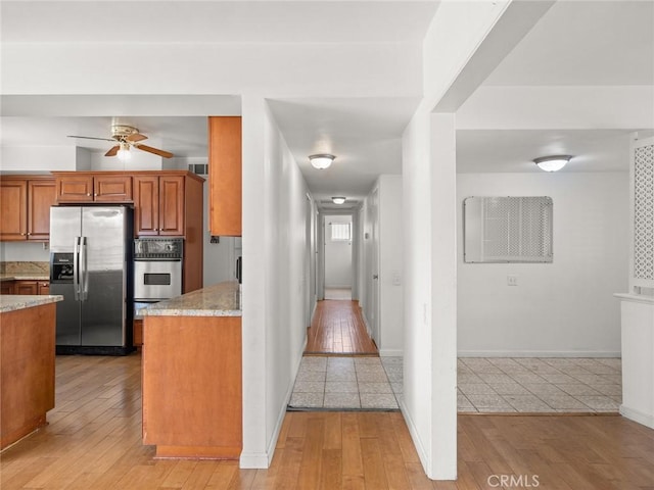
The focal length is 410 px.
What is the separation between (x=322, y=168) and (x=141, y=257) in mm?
2524

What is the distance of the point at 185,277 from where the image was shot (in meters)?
5.17

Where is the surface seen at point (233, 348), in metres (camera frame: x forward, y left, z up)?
(2.62, 0.59, -0.66)

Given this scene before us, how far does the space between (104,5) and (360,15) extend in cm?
131

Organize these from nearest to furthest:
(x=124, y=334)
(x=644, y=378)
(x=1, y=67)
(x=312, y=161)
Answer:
(x=1, y=67), (x=644, y=378), (x=312, y=161), (x=124, y=334)

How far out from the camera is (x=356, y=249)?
33.4ft

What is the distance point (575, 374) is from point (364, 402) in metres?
2.43

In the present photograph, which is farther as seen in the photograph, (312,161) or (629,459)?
(312,161)

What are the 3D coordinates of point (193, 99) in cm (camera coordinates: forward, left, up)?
(259, 83, 91)

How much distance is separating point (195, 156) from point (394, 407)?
4.28m

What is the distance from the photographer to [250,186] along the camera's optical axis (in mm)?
2521

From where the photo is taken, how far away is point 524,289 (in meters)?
5.06

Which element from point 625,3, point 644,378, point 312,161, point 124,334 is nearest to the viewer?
point 625,3

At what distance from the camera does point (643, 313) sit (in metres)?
3.21

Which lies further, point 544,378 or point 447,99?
point 544,378

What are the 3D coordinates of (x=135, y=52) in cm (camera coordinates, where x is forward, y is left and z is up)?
(252, 117, 117)

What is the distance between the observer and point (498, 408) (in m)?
3.42

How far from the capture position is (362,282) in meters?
8.22

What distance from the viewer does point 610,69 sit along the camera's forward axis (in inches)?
108

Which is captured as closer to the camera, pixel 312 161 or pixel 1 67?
pixel 1 67

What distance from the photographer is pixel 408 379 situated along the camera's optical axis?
10.3 ft

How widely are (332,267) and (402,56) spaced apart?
11349 mm

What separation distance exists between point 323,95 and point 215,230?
113 cm
